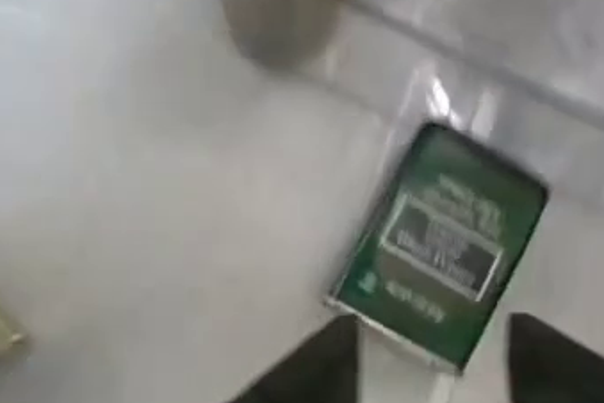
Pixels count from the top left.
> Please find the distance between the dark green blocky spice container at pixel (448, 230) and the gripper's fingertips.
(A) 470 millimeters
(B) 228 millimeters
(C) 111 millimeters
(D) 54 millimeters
C
